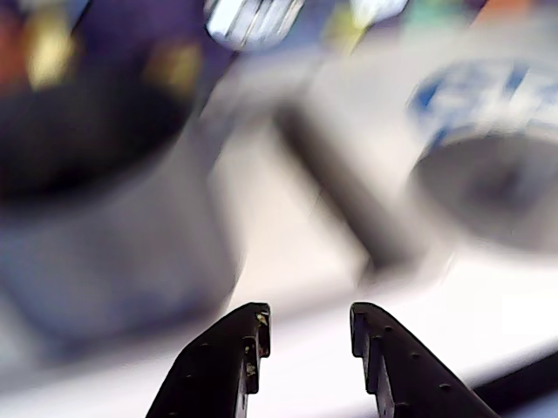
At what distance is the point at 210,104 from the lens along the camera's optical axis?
393 millimetres

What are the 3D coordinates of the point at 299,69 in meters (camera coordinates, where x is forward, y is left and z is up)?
(0.408, 0.000, 0.098)

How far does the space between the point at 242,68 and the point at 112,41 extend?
0.092m

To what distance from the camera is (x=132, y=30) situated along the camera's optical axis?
34.1 cm

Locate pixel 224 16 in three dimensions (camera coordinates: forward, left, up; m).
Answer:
(0.347, 0.046, 0.117)

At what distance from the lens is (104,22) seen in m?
0.331

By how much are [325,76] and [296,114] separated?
0.148 ft

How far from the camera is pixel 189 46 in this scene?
36.0 cm

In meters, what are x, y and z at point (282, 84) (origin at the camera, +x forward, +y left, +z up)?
(0.403, 0.011, 0.086)

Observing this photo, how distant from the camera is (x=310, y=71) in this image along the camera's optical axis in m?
0.411

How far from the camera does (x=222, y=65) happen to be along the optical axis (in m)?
0.379

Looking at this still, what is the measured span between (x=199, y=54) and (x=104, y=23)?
2.48 inches

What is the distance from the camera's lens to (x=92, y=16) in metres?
0.327

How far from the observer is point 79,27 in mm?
327

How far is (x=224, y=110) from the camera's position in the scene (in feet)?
1.272
